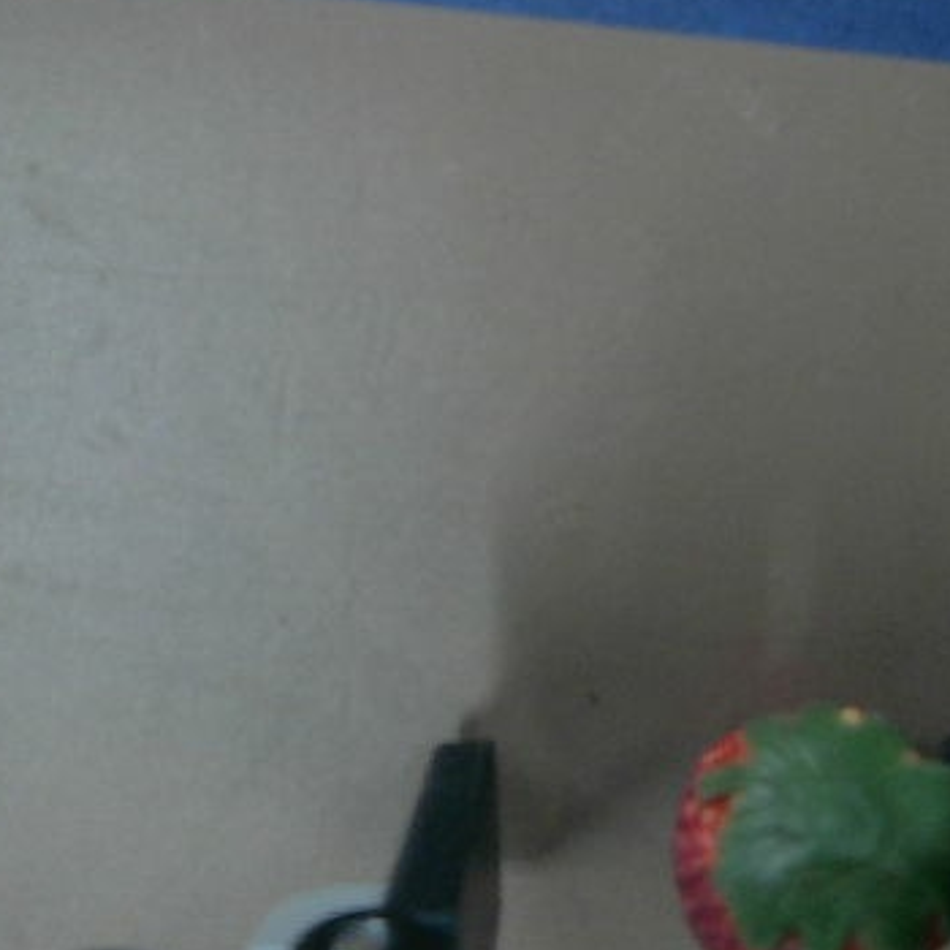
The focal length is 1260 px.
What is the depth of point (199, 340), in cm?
14.3
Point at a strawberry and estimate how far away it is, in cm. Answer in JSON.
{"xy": [818, 831], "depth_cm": 12.5}
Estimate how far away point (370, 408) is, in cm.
14.5
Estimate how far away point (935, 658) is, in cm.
15.0
